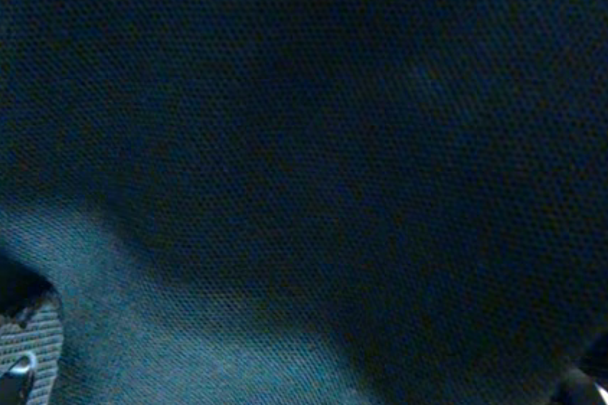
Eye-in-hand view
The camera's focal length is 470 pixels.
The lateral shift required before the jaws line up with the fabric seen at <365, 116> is 13 millimetres to the right.
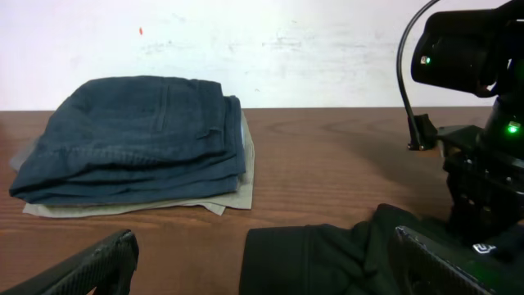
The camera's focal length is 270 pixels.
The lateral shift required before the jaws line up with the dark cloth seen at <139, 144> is 153 millimetres to the left.
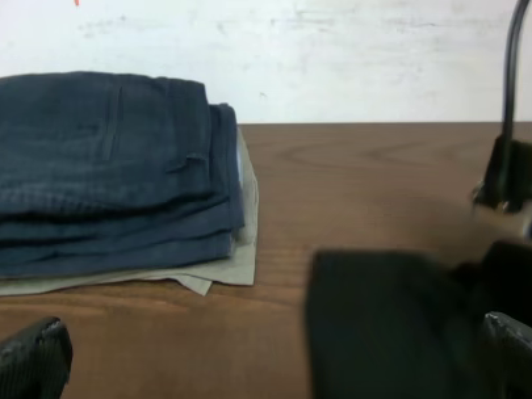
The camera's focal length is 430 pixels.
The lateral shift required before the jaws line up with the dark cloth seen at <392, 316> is 86 millimetres to the right.
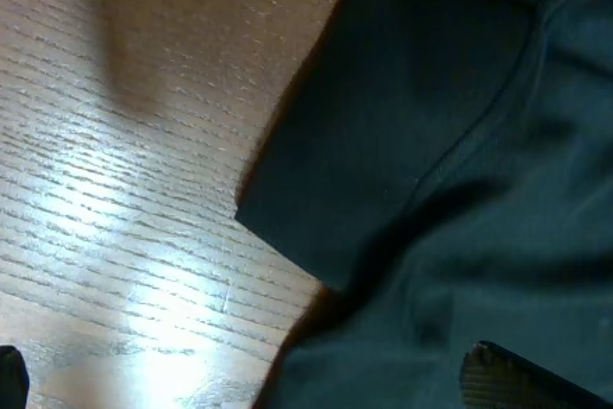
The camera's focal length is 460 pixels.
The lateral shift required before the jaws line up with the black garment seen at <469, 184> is 93 millimetres to the right.
